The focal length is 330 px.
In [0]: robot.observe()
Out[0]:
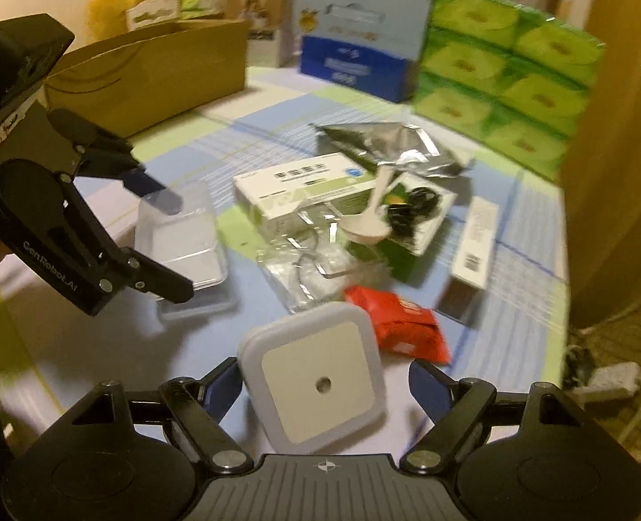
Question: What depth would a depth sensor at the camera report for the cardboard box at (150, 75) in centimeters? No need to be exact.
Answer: The camera is separated from the cardboard box at (150, 75) by 35 cm.

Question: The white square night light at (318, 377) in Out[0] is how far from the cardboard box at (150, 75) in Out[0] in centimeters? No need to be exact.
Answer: The cardboard box at (150, 75) in Out[0] and the white square night light at (318, 377) in Out[0] are 43 cm apart.

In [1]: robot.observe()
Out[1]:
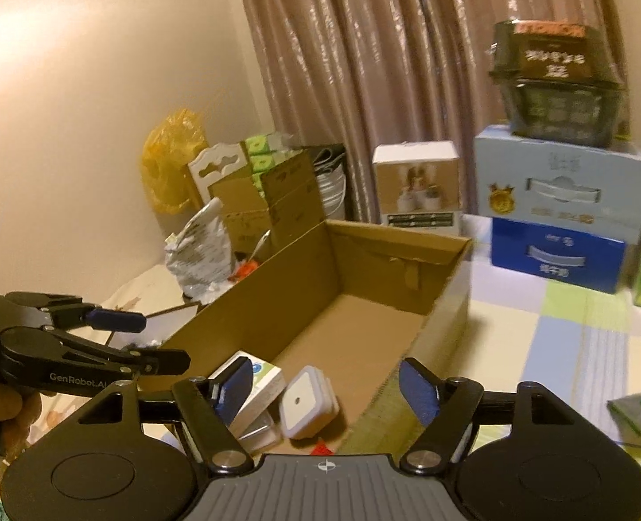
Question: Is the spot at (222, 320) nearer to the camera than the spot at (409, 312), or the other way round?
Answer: Between the spot at (409, 312) and the spot at (222, 320), the one more in the foreground is the spot at (222, 320).

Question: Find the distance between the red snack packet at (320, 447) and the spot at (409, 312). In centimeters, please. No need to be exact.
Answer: The distance from the red snack packet at (320, 447) to the spot at (409, 312) is 23 cm.

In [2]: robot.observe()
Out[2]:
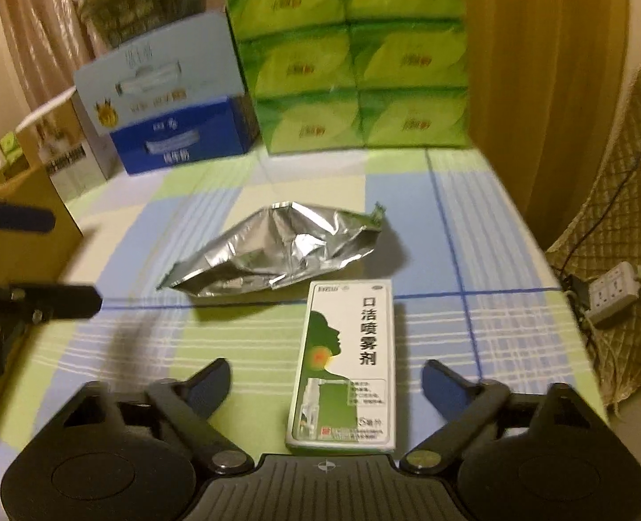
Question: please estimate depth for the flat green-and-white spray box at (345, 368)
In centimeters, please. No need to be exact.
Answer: The flat green-and-white spray box at (345, 368) appears at a camera distance of 18 cm.

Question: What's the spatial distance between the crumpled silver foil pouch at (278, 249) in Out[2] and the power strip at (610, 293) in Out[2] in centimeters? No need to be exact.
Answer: Measured in 3D, the distance from the crumpled silver foil pouch at (278, 249) in Out[2] to the power strip at (610, 293) in Out[2] is 60 cm.

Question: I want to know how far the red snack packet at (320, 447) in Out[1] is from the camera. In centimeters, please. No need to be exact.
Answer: In camera coordinates, the red snack packet at (320, 447) in Out[1] has a depth of 29 cm.

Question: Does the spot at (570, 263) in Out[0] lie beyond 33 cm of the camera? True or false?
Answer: True.

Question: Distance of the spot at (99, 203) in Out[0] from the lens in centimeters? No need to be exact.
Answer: The spot at (99, 203) in Out[0] appears at a camera distance of 28 cm.

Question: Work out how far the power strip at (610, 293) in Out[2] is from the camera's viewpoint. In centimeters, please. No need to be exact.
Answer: The power strip at (610, 293) in Out[2] appears at a camera distance of 43 cm.

